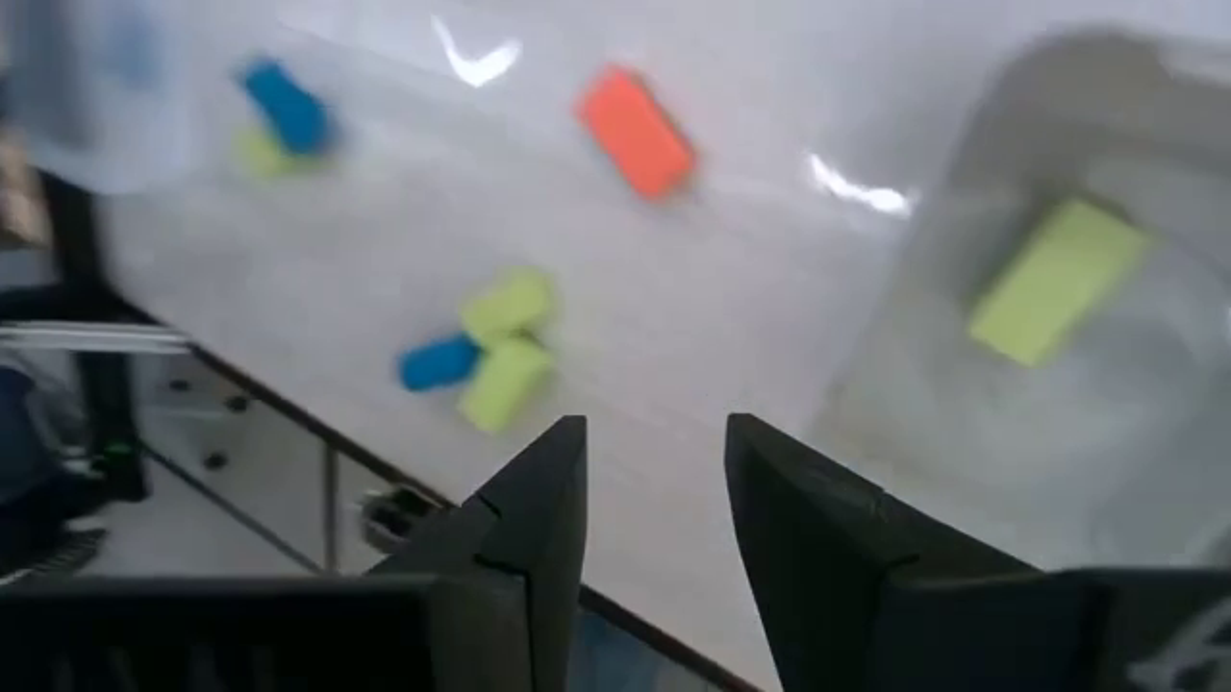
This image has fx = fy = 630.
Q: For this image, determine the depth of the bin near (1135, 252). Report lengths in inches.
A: 8.6in
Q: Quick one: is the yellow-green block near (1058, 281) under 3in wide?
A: yes
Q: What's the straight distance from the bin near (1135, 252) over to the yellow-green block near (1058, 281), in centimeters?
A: 2.4cm
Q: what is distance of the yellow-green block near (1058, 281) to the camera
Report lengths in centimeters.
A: 23.1cm
